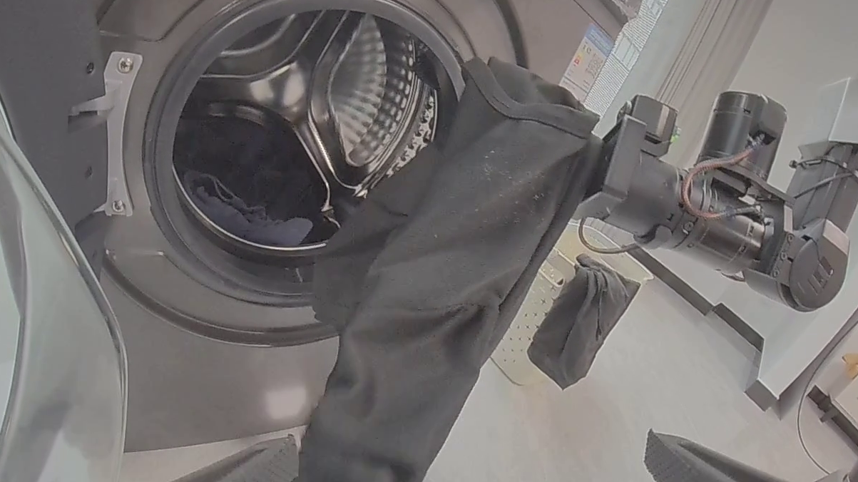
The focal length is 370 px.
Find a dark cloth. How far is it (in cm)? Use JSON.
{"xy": [599, 295], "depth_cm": 70.1}
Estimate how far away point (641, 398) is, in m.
1.058
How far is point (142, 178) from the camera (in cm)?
23.1
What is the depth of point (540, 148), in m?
0.199
